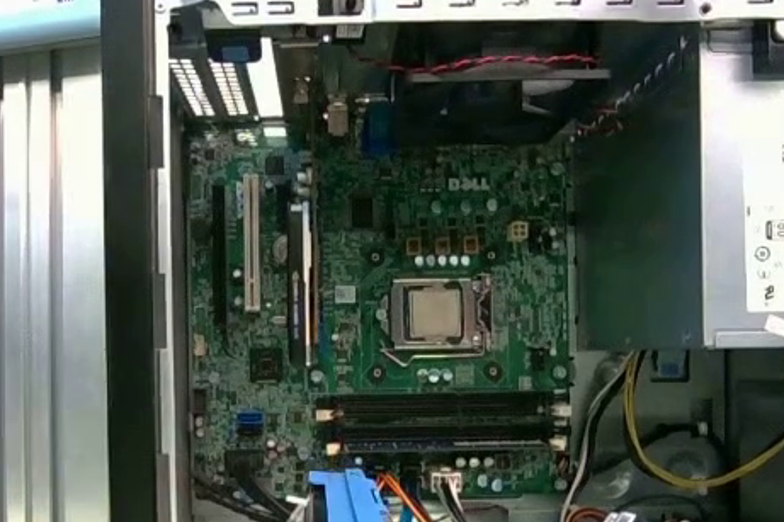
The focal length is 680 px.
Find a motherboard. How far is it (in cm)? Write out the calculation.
Pixel: (380, 317)
Edge pixels: (190, 312), (568, 318)
Span in the image = sqrt((568 - 190)**2 + (318 - 312)**2) = 378 px
Physical span ~ 24.4 cm
Depth = focal length * physical span / span in the image = 680 * 24.4 / 378 = 43.9 cm
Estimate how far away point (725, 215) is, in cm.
29.2
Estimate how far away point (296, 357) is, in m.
0.368
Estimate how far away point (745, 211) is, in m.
0.292
